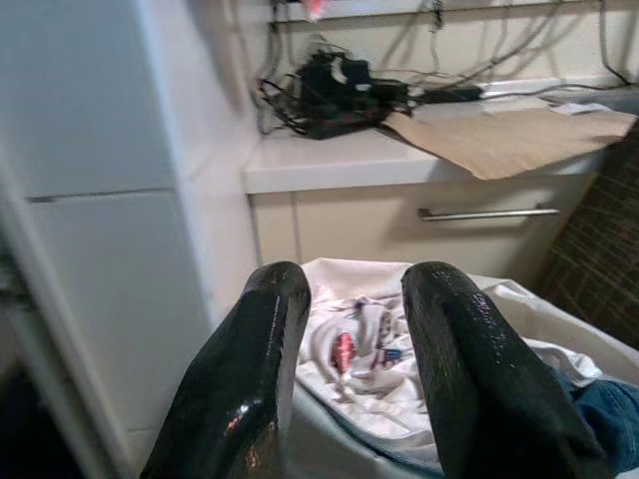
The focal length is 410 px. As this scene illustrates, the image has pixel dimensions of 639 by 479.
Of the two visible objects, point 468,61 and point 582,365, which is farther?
point 468,61

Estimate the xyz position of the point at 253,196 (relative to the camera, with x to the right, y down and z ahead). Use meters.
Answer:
(-0.097, -0.066, 0.569)

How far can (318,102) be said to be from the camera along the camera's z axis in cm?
82.6

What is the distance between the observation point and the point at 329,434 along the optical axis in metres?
0.257

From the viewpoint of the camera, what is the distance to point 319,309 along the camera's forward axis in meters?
0.457

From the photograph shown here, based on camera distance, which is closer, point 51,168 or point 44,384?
point 51,168

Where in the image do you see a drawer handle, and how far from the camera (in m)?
[484,213], 0.588 m

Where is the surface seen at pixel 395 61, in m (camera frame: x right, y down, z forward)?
(0.174, -0.429, 0.942)

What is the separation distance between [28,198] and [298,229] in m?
0.346

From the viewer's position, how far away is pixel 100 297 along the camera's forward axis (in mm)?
354

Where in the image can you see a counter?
(398,156)

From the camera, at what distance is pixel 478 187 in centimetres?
57.6

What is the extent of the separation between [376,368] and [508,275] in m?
0.368

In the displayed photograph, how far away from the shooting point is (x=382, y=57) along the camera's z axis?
938mm

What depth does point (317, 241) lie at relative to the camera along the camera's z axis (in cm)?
60.8

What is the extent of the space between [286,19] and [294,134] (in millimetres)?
312

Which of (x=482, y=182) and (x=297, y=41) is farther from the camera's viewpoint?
(x=297, y=41)

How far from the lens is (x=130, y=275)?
0.345 m

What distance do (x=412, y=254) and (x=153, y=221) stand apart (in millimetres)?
413
